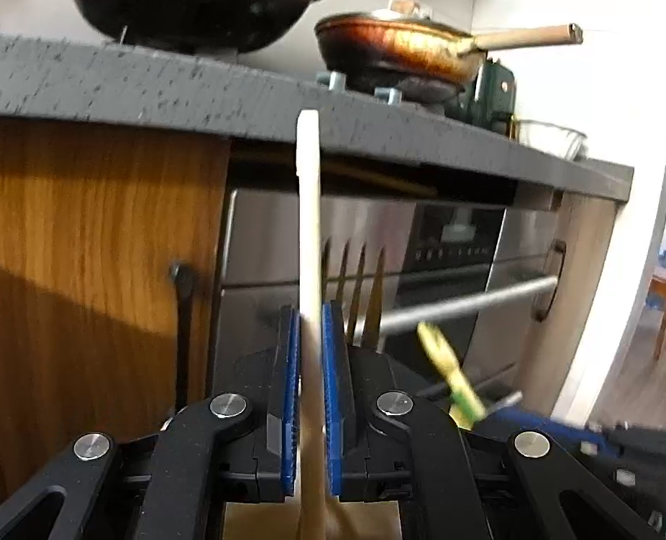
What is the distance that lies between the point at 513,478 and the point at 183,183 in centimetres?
27.0

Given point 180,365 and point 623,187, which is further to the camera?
point 623,187

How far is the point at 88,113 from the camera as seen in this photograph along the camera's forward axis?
7.99 inches

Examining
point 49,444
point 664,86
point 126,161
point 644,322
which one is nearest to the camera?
point 126,161

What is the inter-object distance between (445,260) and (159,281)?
32.7 centimetres

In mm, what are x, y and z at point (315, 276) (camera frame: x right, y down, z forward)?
(-5, 2, 127)

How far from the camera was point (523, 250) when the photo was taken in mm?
633

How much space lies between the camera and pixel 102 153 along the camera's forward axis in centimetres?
24.1

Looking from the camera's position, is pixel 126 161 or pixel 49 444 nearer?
pixel 126 161

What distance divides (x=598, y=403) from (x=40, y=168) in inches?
53.04

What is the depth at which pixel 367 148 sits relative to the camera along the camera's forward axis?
336 mm

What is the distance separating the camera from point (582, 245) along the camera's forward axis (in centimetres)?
82.1

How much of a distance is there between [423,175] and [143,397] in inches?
17.14

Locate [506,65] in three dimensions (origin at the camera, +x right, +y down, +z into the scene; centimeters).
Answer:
(53.0, -59.3, 114.9)

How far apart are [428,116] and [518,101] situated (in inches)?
37.86

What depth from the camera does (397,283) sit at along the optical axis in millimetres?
460

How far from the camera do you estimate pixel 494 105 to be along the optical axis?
1.057 m

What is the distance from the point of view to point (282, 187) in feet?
1.128

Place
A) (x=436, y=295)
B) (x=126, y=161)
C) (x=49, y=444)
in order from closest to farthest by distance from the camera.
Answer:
(x=126, y=161) < (x=49, y=444) < (x=436, y=295)

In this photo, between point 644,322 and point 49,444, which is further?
point 644,322

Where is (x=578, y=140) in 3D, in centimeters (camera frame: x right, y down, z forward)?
(59.7, -29.2, 91.6)

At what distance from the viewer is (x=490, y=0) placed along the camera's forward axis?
3.760ft

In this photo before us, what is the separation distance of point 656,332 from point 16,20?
3.207 meters
